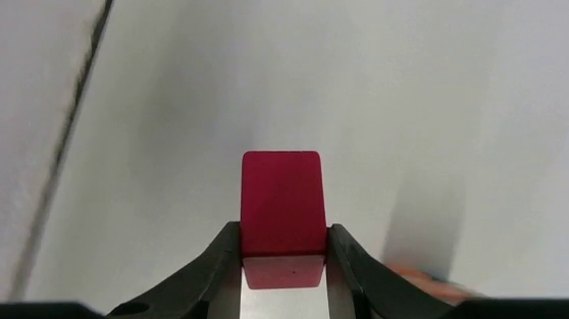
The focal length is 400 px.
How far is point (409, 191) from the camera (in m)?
0.346
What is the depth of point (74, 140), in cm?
30.1
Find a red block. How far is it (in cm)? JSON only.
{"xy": [281, 200], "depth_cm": 14.4}
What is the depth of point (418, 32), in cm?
34.8
